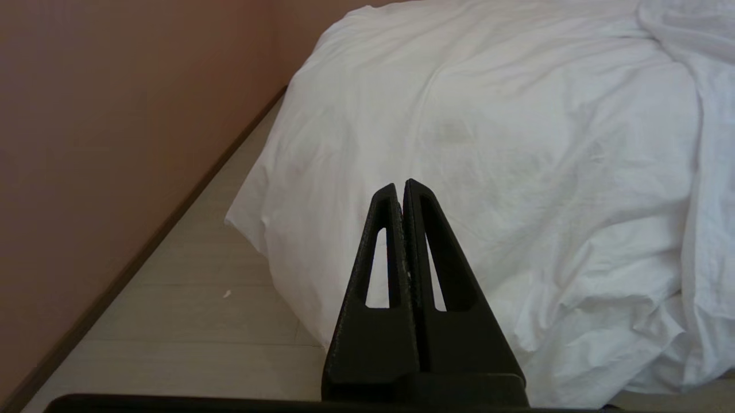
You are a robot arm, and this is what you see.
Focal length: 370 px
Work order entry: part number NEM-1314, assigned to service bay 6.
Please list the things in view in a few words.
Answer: White fabric, black gripper, wall, floor
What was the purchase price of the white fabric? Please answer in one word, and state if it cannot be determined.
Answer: Unknown
Could you estimate how far the surface at column 108, row 205 is from the camera?
Answer: 1.126 m from the camera.
Camera-to-floor at column 190, row 322 range?
Answer: Close to 1.029 m.
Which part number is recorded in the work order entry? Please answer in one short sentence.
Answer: The recorded part number is NEM-1314.
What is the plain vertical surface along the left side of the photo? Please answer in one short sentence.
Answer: It is a wall.
